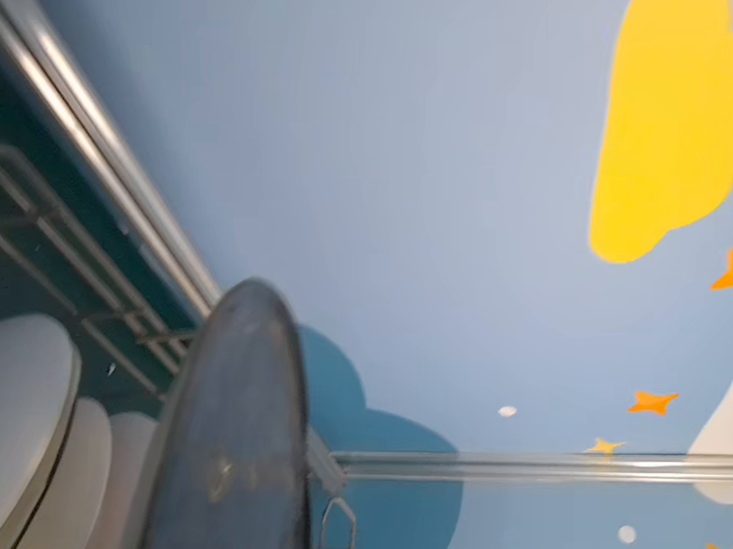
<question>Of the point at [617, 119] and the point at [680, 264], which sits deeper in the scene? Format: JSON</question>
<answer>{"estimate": "point at [680, 264]"}</answer>
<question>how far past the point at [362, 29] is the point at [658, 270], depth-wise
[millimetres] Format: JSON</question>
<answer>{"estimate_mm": 128}</answer>
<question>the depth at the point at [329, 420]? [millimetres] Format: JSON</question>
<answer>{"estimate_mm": 916}</answer>
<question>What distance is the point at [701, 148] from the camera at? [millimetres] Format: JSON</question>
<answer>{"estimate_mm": 471}</answer>
